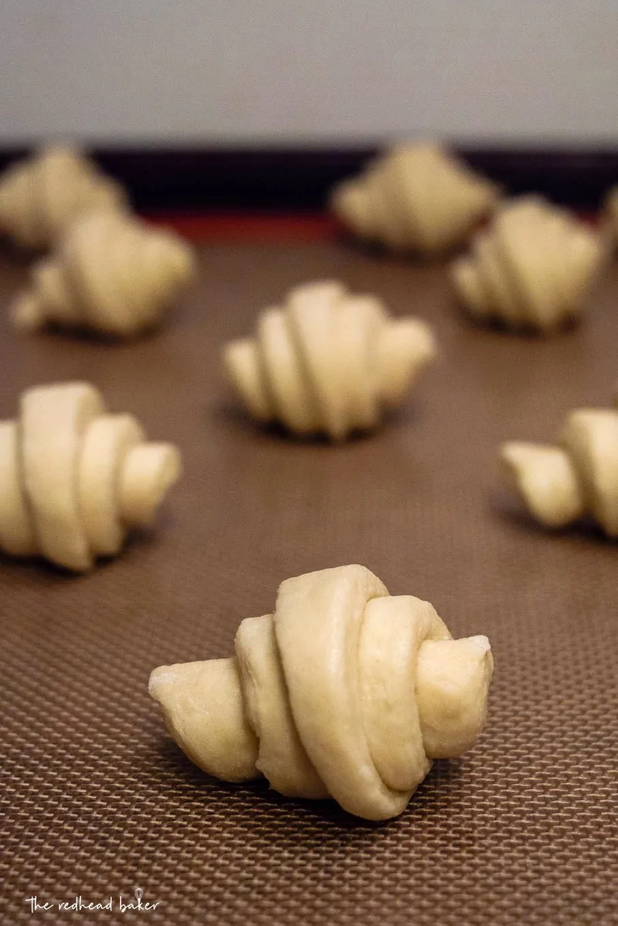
Relative to the camera, is the unbaked croissant located at (332,694) nearer than pixel (69,660)?
a: Yes
b: No
Answer:
a
Relative to the camera, is pixel (613,792) nearer than pixel (32,609)?
a: No
b: Yes
Answer:
b
Give me the depth of pixel (84,764).
a: 0.237 m
b: 0.097 m
c: 0.152 m
d: 0.371 m
Answer:
d
